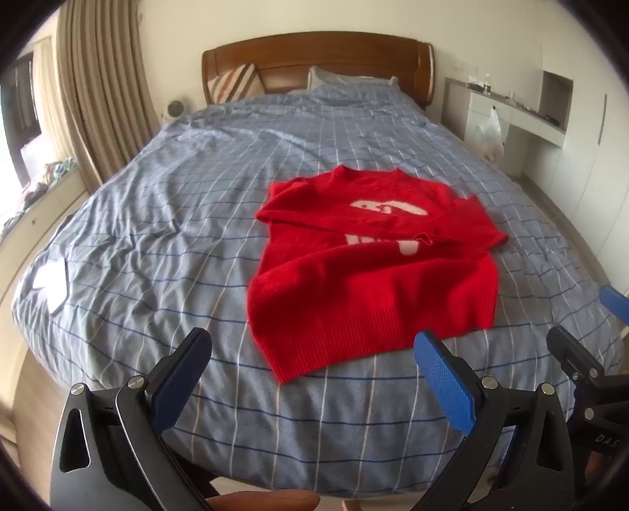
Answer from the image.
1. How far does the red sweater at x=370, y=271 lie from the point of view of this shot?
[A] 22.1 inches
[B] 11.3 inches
[B] 11.3 inches
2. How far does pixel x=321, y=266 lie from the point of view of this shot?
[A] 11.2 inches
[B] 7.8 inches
[A] 11.2 inches
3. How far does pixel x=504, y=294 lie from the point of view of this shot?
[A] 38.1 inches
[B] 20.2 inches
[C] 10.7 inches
[C] 10.7 inches
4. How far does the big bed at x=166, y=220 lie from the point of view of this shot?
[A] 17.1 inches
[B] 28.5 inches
[A] 17.1 inches
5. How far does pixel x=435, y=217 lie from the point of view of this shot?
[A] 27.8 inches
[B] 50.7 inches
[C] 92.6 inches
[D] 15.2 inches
[D] 15.2 inches
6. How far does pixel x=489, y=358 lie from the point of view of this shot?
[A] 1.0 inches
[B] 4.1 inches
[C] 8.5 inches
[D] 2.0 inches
[C] 8.5 inches
